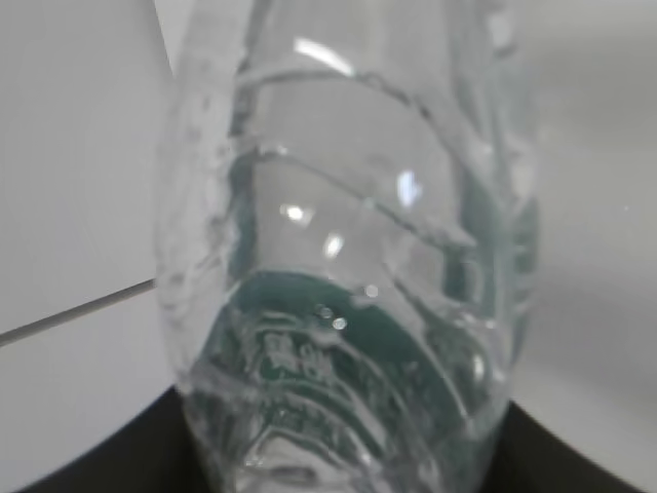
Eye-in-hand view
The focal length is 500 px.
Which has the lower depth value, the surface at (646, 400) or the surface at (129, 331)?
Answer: surface at (646, 400)
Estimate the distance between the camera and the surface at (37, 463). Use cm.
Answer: 33.8
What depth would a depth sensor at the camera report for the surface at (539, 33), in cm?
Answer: 18.9
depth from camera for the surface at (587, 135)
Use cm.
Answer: 18.7
